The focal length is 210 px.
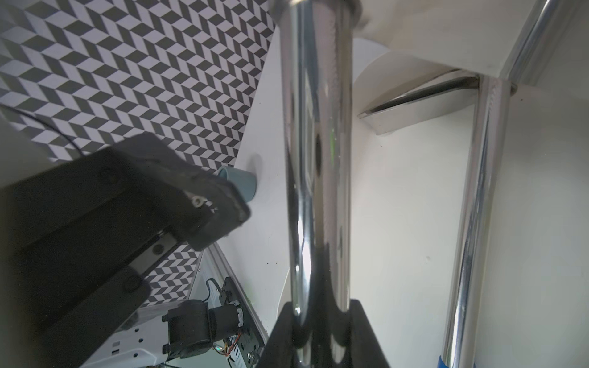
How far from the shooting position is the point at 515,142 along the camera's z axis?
0.603 feet

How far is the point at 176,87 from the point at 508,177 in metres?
0.616

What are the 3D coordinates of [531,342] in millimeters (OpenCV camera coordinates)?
(197, 123, 159)

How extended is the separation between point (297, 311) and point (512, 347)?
23.1 centimetres

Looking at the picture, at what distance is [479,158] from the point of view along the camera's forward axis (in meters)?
0.170

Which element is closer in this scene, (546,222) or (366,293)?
(546,222)

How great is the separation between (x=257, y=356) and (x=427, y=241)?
0.361 metres

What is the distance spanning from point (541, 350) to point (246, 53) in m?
0.691

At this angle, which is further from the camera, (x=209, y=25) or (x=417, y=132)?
(x=209, y=25)

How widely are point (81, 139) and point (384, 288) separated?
625mm

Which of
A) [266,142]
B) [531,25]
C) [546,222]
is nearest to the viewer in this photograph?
[531,25]

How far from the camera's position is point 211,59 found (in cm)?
53.1

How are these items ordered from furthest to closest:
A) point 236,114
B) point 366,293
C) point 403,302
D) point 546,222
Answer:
1. point 236,114
2. point 366,293
3. point 403,302
4. point 546,222

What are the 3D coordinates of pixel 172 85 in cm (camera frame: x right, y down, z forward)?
(-28.5, -21.5, 50.6)

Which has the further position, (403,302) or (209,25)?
(209,25)

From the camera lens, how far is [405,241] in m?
0.239

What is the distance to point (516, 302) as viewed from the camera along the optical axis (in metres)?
0.168

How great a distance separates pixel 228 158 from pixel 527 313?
64.8cm

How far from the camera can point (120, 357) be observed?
0.304 m

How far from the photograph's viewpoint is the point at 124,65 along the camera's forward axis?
447 mm

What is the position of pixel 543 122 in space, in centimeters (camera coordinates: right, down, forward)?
(21.8, -5.1, 17.3)

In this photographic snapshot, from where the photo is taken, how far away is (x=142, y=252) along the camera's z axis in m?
0.113

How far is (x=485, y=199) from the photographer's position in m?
0.164
